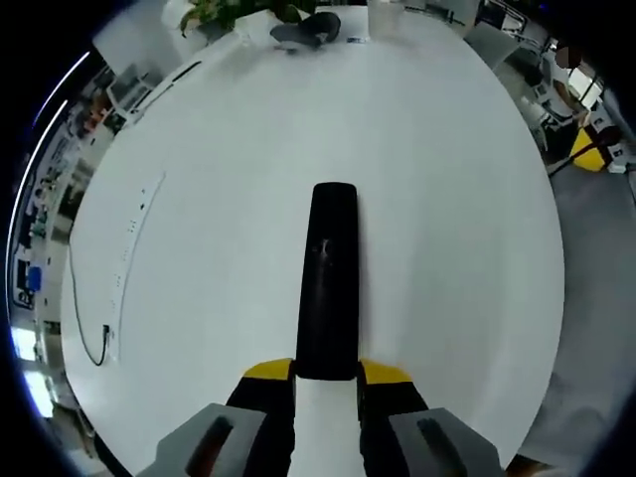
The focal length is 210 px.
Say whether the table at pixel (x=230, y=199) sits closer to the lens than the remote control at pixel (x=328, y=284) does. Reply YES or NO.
NO
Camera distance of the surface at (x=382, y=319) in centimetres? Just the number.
16
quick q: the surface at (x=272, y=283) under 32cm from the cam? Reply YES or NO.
YES
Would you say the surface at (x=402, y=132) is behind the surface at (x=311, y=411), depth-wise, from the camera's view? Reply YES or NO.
YES
